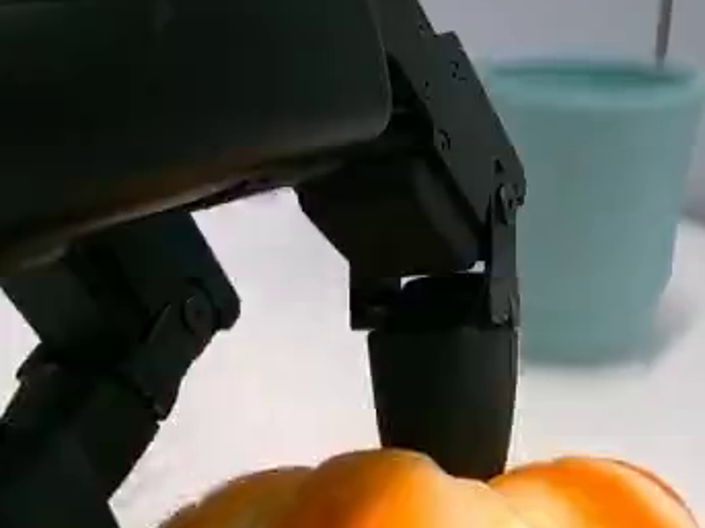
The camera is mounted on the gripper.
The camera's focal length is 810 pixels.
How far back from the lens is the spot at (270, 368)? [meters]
About 0.298 m.
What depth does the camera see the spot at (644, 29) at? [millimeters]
Roughly 412 mm.
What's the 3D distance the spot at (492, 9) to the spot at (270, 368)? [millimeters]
approx 263 mm
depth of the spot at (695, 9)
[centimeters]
Somewhere near 39.3 cm.
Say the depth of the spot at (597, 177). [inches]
Looks like 10.2 in.
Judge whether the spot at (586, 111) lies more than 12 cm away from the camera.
yes
